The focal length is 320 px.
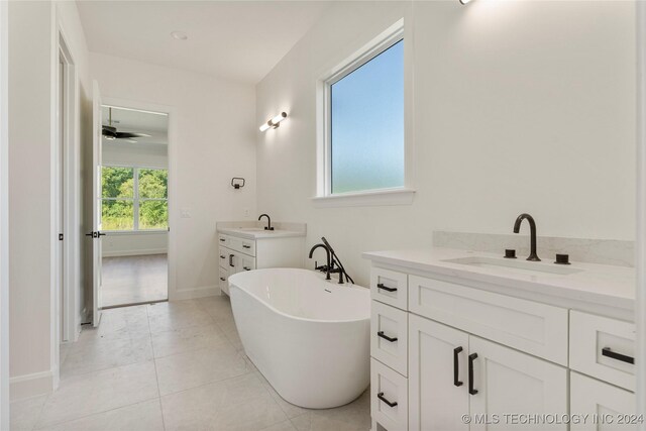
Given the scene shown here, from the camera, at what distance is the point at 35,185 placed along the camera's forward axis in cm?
189

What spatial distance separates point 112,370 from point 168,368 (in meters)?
0.36

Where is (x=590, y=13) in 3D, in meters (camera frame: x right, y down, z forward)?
(1.00, -0.75, 1.21)

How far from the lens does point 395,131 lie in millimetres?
2242

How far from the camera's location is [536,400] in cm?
89

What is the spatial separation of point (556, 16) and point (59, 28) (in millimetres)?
2847

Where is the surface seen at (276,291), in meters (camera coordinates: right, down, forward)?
(-0.41, 0.66, 2.81)

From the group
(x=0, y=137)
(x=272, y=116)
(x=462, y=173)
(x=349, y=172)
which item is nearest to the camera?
(x=0, y=137)

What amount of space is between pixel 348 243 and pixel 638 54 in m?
2.18

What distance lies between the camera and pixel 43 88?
1903 millimetres

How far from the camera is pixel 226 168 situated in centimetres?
421

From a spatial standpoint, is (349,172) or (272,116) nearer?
(349,172)

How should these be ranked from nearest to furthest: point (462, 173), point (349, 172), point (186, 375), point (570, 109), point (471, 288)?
point (471, 288) → point (570, 109) → point (462, 173) → point (186, 375) → point (349, 172)

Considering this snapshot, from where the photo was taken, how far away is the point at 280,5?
2744 mm

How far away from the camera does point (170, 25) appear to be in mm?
3031

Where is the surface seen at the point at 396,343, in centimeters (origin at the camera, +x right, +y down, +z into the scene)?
(31, 54, 136)

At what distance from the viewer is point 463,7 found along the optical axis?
1.67 meters

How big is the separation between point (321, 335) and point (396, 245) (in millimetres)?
816

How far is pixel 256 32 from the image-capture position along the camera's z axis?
3.15 metres

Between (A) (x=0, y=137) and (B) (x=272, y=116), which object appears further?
(B) (x=272, y=116)

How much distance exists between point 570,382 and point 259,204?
3.83 metres

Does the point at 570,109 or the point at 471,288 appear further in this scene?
the point at 570,109

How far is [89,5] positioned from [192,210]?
7.08 feet
